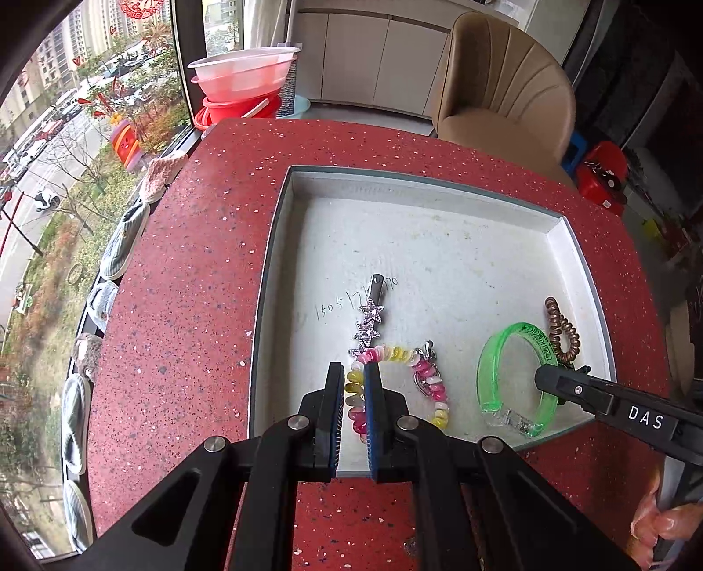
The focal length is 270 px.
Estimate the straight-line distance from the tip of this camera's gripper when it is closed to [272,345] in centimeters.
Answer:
6.4

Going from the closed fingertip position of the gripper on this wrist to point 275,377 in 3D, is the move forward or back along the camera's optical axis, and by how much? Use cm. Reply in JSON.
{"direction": "forward", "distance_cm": 2.9}

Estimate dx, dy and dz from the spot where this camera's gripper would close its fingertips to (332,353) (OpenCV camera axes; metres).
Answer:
(-0.014, -0.001, 0.041)

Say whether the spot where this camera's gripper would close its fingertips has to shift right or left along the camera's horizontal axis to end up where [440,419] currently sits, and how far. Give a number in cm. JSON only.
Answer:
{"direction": "right", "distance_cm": 5.4}

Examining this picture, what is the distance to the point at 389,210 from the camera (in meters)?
0.23

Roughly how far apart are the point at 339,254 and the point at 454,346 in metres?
0.11

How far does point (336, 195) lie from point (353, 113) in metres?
1.43

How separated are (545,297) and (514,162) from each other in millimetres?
556

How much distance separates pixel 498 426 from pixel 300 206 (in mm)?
236

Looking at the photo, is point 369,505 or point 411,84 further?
point 411,84

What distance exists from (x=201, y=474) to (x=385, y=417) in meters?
0.06

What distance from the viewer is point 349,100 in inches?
48.10

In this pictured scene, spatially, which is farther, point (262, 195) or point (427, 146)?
point (427, 146)

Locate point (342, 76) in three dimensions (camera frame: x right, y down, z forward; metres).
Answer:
(-0.063, -1.186, 1.074)

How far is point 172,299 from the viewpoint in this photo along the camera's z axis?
174mm

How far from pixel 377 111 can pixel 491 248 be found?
1517mm

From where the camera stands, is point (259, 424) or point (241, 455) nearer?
point (241, 455)

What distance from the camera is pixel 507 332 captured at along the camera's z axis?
15.2cm

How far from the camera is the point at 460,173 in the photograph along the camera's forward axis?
281 millimetres

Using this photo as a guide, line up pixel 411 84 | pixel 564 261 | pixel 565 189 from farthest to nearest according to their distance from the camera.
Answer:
1. pixel 411 84
2. pixel 565 189
3. pixel 564 261

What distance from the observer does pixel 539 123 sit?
2.098ft

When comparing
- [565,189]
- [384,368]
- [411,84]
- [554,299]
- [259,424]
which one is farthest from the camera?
[411,84]

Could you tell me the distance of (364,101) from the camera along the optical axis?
121.7 centimetres

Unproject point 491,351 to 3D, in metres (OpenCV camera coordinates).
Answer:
(0.082, 0.031, 0.148)

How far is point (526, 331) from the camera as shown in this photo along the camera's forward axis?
156mm

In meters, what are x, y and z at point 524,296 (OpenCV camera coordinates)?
(0.154, -0.003, 0.212)

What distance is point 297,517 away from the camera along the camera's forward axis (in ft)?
0.41
